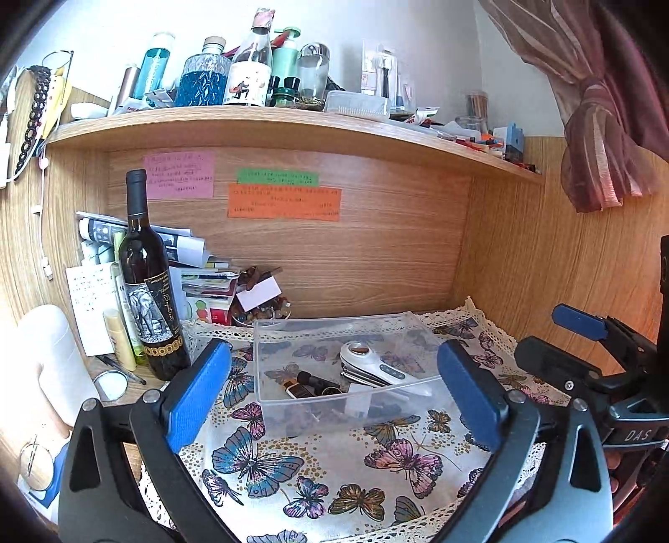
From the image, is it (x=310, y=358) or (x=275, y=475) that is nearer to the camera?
(x=275, y=475)

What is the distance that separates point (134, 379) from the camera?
0.891 ft

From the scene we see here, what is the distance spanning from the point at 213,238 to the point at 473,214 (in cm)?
55.8

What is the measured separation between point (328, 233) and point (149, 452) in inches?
18.32

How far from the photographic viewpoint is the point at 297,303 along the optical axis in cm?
51.8

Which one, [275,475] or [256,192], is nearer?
[275,475]

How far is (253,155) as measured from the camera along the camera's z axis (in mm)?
401

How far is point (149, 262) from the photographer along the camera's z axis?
0.813 ft

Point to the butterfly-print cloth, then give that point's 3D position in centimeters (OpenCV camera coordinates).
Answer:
(318, 468), at (-1.7, 20.8, 21.0)

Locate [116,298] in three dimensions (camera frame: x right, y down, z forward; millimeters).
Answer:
(-317, 41, 270)

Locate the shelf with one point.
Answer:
(293, 129)

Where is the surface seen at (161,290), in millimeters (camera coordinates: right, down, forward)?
(-214, 26, 265)

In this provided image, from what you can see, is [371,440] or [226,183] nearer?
[371,440]

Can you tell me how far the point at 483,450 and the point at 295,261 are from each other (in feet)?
1.462

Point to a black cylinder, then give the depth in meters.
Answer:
(316, 379), 0.324 meters

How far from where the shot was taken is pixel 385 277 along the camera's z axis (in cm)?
55.4

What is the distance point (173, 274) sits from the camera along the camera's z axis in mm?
305

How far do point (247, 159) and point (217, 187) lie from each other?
0.238 ft

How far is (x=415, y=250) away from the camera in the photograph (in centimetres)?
55.3

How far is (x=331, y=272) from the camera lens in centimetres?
51.7
